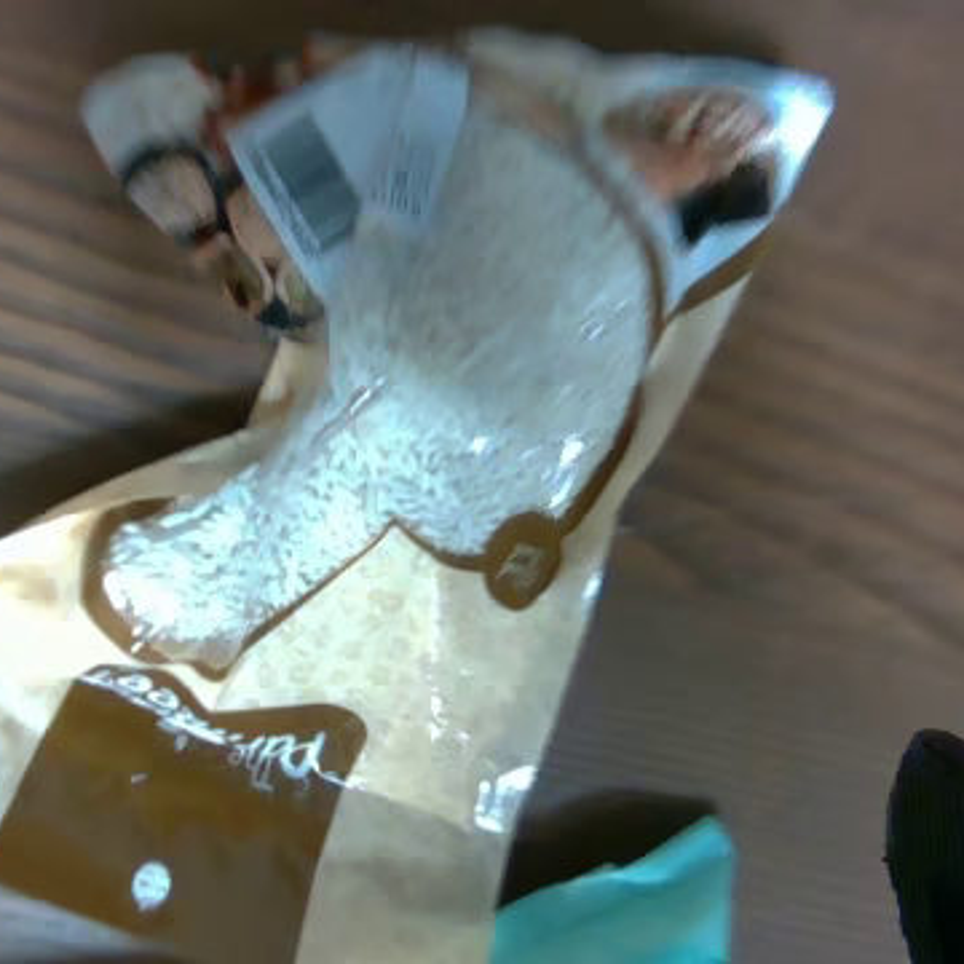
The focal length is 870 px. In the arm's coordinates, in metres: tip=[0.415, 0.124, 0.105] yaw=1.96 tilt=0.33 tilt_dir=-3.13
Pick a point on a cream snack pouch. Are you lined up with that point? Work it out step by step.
Cream snack pouch: at (242, 665)
Where the gripper would land: (336, 573)
Gap right in the picture: about -0.021 m
Gap up in the picture: about -0.020 m
Picture right, in the arm's axes = (cos(yaw), sin(yaw)) = (cos(1.96), sin(1.96)) = (-0.379, 0.925)
Picture up, in the arm's axes = (-sin(yaw), cos(yaw)) = (-0.925, -0.379)
Move = gap right * picture right + gap up * picture up = -0.021 * (-0.379, 0.925) + (-0.020) * (-0.925, -0.379) = (0.026, -0.012) m
Target = tip + move = (0.415, 0.124) + (0.026, -0.012) = (0.441, 0.112) m
Length of the move = sqrt(0.026^2 + (-0.012)^2) = 0.029 m
Lined up (within 0.02 m)? 0.029 >= 0.02, so no
